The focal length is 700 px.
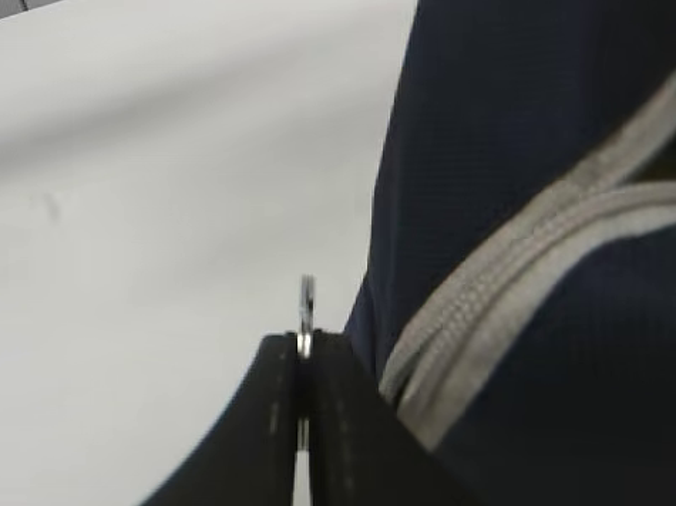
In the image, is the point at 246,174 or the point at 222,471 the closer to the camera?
the point at 222,471

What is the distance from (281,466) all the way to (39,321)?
312 millimetres

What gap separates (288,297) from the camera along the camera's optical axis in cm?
35.0

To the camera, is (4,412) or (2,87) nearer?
(4,412)

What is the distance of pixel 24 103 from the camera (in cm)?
53.2

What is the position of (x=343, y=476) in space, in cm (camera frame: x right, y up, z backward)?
(0.1, -2.4, -7.7)

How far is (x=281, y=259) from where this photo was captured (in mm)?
373

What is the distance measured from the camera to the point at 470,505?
0.072 metres

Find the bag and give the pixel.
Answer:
(591, 135)

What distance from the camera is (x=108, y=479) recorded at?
28.4cm

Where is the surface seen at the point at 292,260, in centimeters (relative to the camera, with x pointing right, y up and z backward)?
(-2.4, -0.4, -37.1)

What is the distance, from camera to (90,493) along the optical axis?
279 mm

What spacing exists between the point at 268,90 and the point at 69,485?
0.320 meters

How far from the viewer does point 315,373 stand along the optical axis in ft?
0.336

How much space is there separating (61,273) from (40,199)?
0.079 metres

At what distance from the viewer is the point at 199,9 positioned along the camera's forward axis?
639mm

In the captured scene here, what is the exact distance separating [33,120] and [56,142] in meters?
0.043

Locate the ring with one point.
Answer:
[306,303]

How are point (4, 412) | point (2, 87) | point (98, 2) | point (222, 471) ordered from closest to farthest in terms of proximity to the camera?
point (222, 471) → point (4, 412) → point (2, 87) → point (98, 2)
